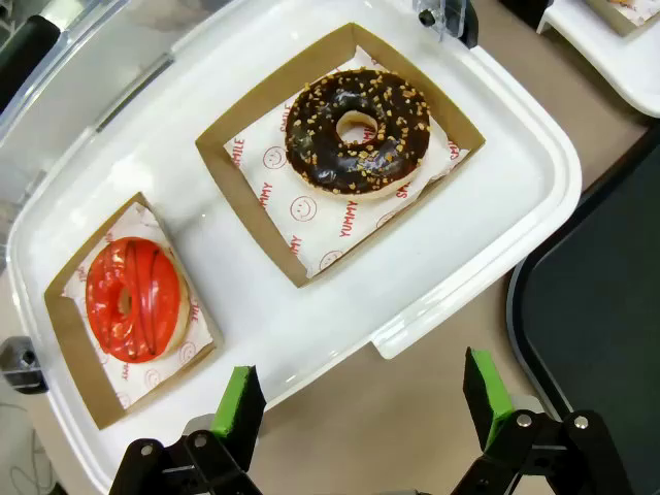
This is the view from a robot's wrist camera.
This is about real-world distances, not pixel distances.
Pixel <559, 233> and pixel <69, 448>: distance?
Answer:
47.0 cm
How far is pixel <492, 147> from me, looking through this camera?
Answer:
22.8 cm
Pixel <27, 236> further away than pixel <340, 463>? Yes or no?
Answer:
Yes
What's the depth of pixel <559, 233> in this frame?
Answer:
21.6 cm
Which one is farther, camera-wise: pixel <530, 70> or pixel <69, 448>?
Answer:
Pixel <69, 448>
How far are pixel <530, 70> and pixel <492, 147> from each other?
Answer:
8.5 cm
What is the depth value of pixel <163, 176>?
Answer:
28.2 cm
